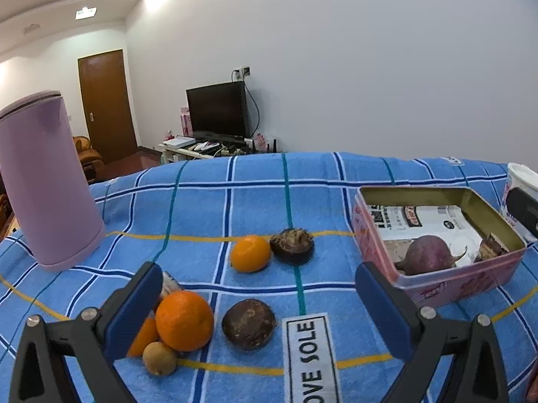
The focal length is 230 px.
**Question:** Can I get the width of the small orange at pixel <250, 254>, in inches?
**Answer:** I'd estimate 1.6 in.

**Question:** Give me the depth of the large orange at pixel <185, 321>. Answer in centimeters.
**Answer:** Looks like 13.6 cm.

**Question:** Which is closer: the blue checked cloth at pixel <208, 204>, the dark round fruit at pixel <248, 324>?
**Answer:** Should be the dark round fruit.

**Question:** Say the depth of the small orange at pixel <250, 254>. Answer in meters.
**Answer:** About 0.219 m from the camera.

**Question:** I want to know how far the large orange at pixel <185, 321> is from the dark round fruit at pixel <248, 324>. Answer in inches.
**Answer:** approx 1.8 in

